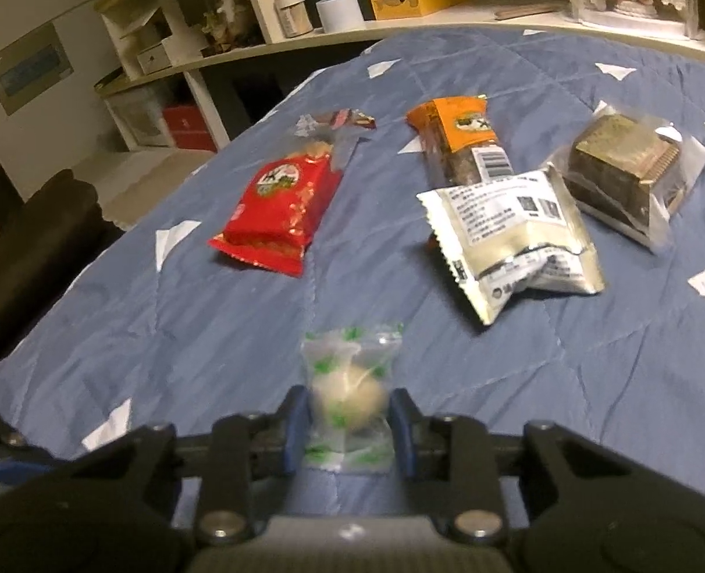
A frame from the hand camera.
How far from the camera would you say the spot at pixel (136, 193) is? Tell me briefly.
Looking through the camera, the spot at pixel (136, 193) is about 109.0 cm away.
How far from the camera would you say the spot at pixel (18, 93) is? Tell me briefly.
Looking through the camera, the spot at pixel (18, 93) is about 142.5 cm away.
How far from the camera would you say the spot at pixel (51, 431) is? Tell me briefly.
Looking through the camera, the spot at pixel (51, 431) is about 18.7 cm away.
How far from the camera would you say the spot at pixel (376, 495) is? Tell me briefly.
Looking through the camera, the spot at pixel (376, 495) is about 14.0 cm away.
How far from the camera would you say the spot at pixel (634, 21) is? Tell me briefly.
Looking through the camera, the spot at pixel (634, 21) is about 33.1 cm away.
